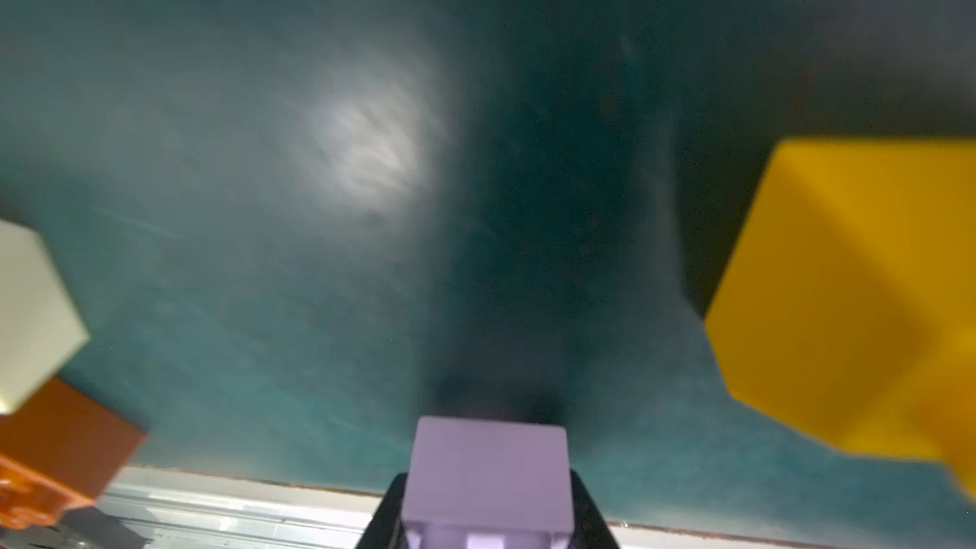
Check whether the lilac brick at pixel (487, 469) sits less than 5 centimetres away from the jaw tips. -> yes
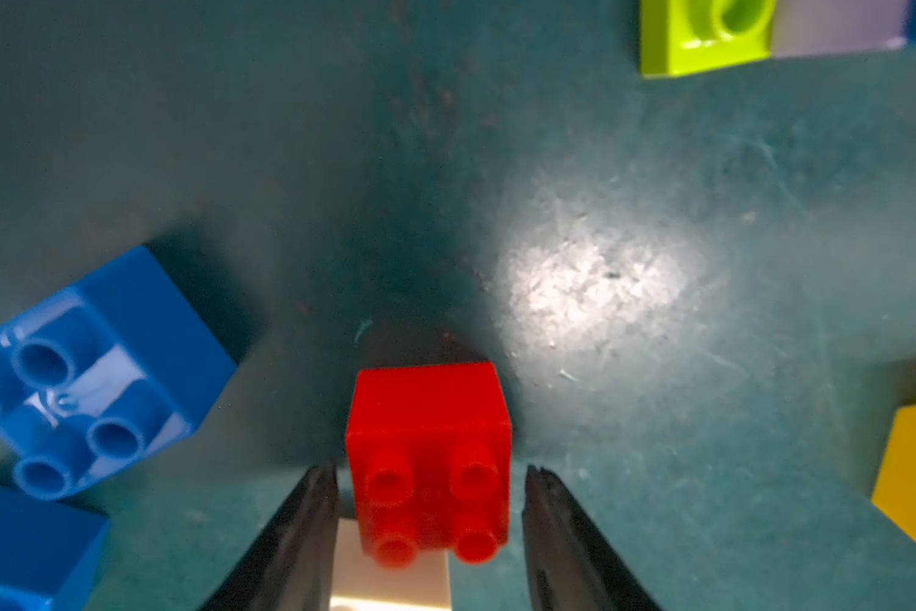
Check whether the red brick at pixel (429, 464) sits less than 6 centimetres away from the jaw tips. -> yes
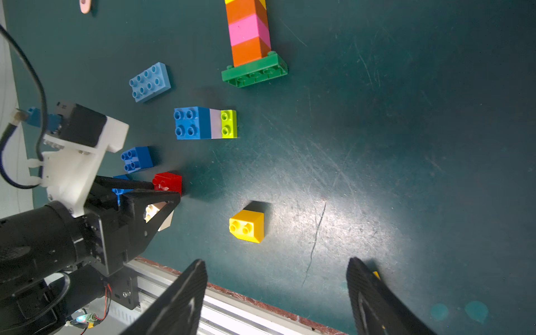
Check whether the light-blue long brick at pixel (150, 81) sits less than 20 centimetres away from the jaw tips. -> no
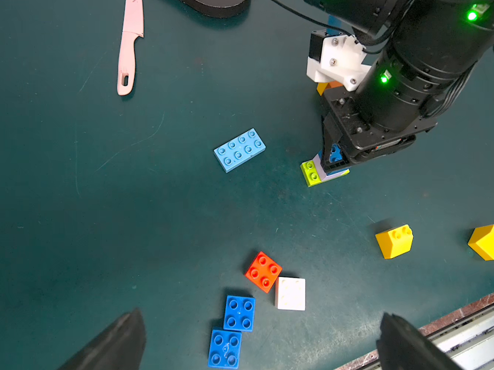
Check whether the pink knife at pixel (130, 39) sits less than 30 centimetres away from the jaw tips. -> no
